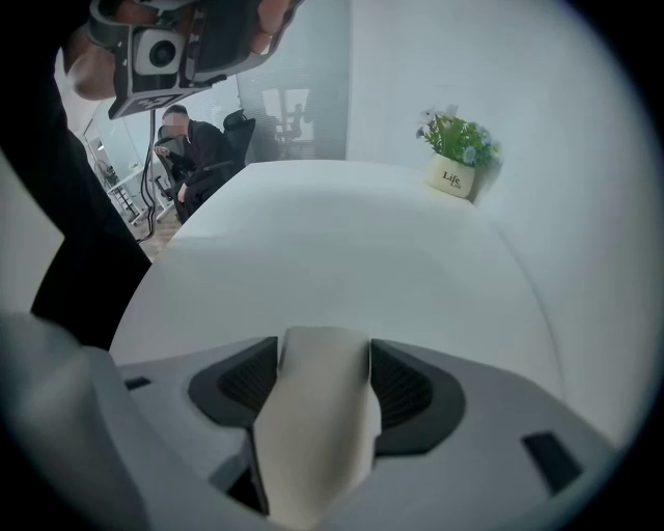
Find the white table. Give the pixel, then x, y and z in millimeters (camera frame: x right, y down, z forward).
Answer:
(342, 239), at (14, -32, 192)

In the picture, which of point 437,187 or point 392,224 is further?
point 437,187

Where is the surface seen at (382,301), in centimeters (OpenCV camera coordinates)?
(4.7, 3.4, 13.9)

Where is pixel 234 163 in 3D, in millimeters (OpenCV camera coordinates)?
(-774, -816, 1013)

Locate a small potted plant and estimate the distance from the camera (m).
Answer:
(458, 155), 0.230 m

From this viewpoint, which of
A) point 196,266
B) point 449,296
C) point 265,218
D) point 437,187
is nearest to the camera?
point 449,296

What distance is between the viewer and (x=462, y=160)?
0.232 meters

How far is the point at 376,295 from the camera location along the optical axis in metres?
0.143

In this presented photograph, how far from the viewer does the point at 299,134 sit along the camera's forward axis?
3.351 ft

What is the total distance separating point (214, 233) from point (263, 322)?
171 millimetres

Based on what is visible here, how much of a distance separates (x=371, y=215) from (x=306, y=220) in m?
0.098

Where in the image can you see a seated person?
(193, 146)

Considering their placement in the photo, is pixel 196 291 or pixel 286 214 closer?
pixel 196 291

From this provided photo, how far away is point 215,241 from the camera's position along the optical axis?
0.192 metres

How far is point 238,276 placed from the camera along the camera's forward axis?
0.511 ft

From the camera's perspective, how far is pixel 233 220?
0.728 ft

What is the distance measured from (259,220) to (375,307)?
199 millimetres

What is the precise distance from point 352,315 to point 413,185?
334mm

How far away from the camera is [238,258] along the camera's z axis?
17.2 centimetres

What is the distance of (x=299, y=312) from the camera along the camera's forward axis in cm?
13.3
